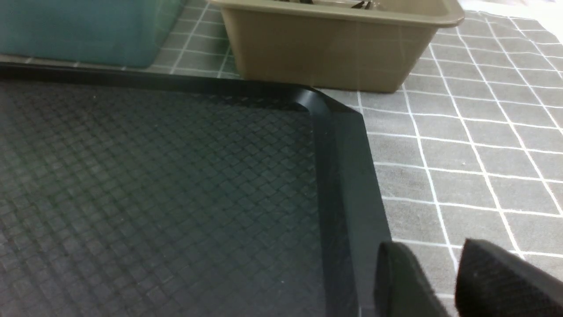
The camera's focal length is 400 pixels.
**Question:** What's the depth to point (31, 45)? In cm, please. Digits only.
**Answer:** 38.9

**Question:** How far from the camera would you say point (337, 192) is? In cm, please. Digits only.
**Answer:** 27.0

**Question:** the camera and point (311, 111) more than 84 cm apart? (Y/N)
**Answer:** N

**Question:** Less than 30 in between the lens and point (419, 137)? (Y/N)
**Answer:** Y

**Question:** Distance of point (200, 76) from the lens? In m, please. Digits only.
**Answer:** 0.406

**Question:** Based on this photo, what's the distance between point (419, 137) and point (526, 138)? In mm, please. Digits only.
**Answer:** 102

